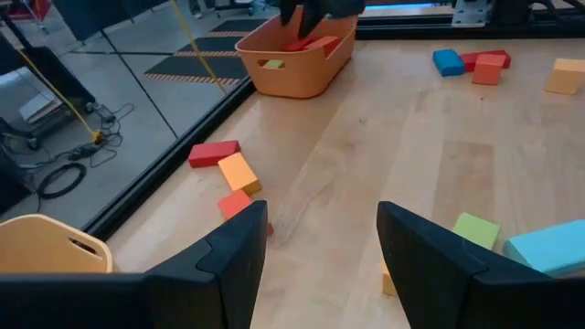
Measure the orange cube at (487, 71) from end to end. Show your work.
Actual size ≈ 3.9 cm
Endpoints: (485, 84), (492, 54)
Apparent size = √((492 - 485)² + (84 - 54)²) = 31 px
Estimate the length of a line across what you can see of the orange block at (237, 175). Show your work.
Actual size ≈ 2.9 cm
Endpoints: (227, 182), (250, 168)
Apparent size = √((250 - 227)² + (182 - 168)²) = 27 px
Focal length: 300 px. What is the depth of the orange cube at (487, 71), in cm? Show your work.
Depth = focal length × actual size / apparent size = 300 × 3.9 / 31 = 37.7 cm
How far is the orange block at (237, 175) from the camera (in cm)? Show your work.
Depth = focal length × actual size / apparent size = 300 × 2.9 / 27 = 32.2 cm
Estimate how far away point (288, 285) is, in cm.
23.9
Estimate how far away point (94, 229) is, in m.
0.299
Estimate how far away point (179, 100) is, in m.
2.414
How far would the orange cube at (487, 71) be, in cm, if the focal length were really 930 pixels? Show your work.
Depth = focal length × actual size / apparent size = 930 × 3.9 / 31 = 117.0 cm
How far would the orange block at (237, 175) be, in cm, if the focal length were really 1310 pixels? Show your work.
Depth = focal length × actual size / apparent size = 1310 × 2.9 / 27 = 140.7 cm
